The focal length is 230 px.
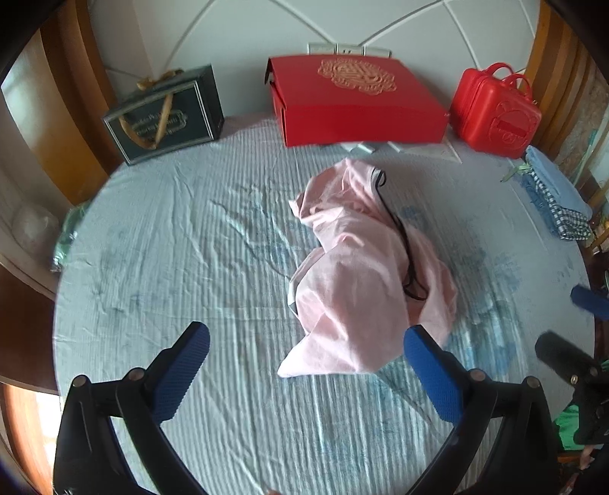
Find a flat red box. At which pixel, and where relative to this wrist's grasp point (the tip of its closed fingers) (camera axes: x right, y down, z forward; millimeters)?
[354, 99], offset (93, -320, 218)

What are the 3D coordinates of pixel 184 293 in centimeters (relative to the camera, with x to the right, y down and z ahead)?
(-17.6, 5.4, 31.1)

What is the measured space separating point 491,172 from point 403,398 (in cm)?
58.9

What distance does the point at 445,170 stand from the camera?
428mm

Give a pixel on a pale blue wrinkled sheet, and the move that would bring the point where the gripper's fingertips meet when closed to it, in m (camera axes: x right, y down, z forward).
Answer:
(190, 248), offset (-0.181, -0.049, 0.216)

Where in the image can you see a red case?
(495, 110)

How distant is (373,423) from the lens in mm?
228

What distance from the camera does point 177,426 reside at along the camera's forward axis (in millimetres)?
220

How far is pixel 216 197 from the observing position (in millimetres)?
393

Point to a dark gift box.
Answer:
(168, 114)

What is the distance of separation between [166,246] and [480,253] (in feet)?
1.804

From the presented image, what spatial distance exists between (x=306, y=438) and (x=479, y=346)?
10.92 inches

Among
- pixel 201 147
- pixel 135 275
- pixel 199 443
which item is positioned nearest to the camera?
pixel 199 443

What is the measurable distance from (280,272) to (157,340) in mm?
211

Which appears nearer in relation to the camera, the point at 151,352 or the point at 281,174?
the point at 151,352

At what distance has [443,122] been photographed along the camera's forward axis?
0.371 metres

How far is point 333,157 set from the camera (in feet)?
1.425

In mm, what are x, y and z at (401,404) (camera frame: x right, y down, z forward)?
(126, 190, 238)

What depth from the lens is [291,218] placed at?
14.27 inches

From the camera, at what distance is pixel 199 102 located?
1.233ft

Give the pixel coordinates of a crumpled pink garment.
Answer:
(362, 274)

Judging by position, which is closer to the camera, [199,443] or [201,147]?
[199,443]
